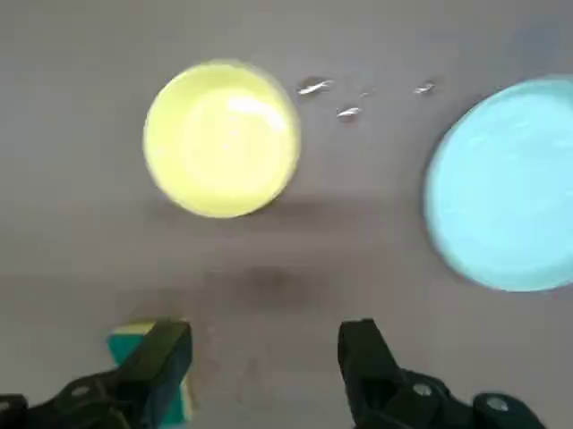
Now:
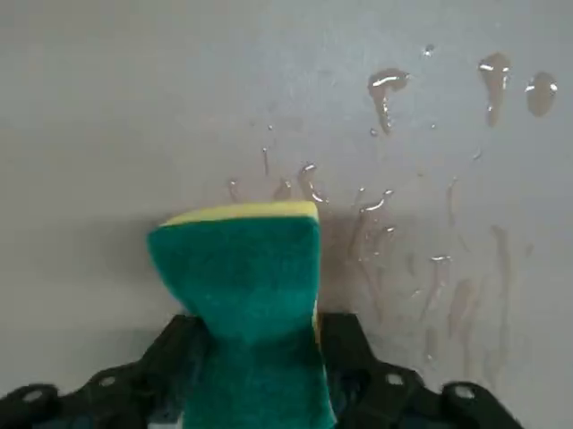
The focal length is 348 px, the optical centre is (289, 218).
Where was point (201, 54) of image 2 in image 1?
[127, 259]
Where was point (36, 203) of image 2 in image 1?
[53, 318]
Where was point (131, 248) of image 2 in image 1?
[98, 338]
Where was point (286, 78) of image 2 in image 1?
[164, 270]
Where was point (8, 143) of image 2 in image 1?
[40, 292]
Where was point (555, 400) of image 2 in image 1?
[292, 406]
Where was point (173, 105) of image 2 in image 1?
[115, 279]
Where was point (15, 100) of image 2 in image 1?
[44, 274]
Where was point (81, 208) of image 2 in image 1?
[75, 321]
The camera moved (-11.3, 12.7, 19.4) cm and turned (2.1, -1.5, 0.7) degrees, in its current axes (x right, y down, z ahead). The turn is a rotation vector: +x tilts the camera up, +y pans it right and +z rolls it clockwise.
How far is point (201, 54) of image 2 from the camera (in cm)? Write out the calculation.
Match in image 1: (127, 259)
Lens distortion: small
Without the rotation = (127, 259) rotated by (-2.1, 1.5, -0.7) degrees = (138, 273)
Parallax in y = 273 - 54 = 219 px
Pixels from centre = 273 - 218 = 55 px
Depth = (focal length * move down - pixels from centre * move ahead) / parallax = (348 * 12.7 - 55 * 19.4) / 219 = (4419.6 - 1067) / 219 = 3352.6 / 219 = 15.3 cm
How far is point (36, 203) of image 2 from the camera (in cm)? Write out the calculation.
Match in image 1: (53, 318)
Lens distortion: small
Without the rotation = (53, 318) rotated by (-2.1, 1.5, -0.7) degrees = (65, 333)
Parallax in y = 333 - 203 = 130 px
Pixels from centre = 333 - 218 = 115 px
Depth = (focal length * move down - pixels from centre * move ahead) / parallax = (348 * 12.7 - 115 * 19.4) / 130 = (4419.6 - 2231) / 130 = 2188.6 / 130 = 16.8 cm
